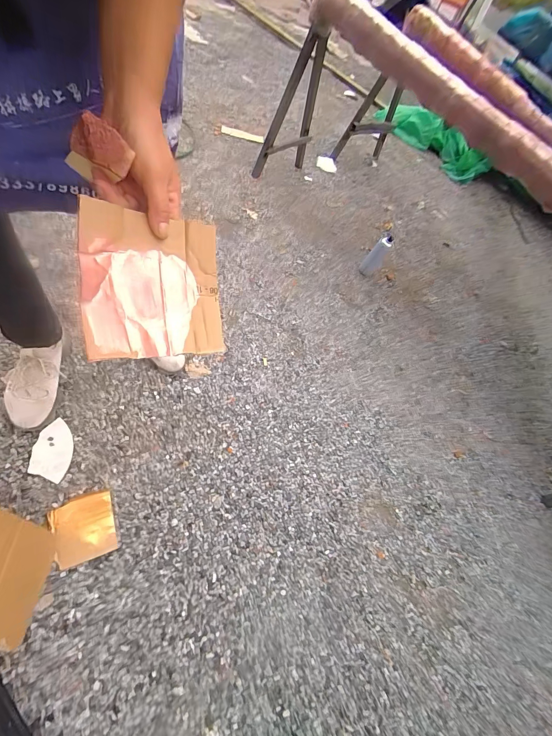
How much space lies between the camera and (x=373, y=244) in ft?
4.40

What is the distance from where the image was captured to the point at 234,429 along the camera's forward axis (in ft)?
2.82

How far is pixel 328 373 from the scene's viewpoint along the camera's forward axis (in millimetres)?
1052

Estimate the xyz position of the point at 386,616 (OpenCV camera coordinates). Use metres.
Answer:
(0.269, 0.602, 0.759)

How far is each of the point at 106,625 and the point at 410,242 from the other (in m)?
1.76

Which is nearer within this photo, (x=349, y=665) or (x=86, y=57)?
(x=86, y=57)

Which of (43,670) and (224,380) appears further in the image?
(224,380)

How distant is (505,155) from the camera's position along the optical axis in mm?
855

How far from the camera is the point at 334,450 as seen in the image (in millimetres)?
921

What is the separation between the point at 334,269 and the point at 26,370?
1059mm

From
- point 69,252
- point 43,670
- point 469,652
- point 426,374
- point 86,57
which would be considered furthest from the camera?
point 426,374

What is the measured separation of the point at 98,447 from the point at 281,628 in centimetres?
57.8

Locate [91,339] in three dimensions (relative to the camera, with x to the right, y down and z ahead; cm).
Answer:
(-17.3, -2.7, 29.4)

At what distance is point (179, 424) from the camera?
824 millimetres

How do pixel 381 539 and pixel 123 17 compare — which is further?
pixel 381 539

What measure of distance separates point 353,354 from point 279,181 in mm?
908

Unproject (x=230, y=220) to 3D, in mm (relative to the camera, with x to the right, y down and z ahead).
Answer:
(-181, -586, 1242)

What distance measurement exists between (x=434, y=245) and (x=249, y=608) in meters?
1.59

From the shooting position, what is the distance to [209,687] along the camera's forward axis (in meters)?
0.60

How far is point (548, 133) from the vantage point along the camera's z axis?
3.390 ft

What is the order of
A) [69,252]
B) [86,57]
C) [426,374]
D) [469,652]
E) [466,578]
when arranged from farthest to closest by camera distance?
[426,374], [69,252], [466,578], [469,652], [86,57]

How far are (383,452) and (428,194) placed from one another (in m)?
1.49

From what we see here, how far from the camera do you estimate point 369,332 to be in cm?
118.7
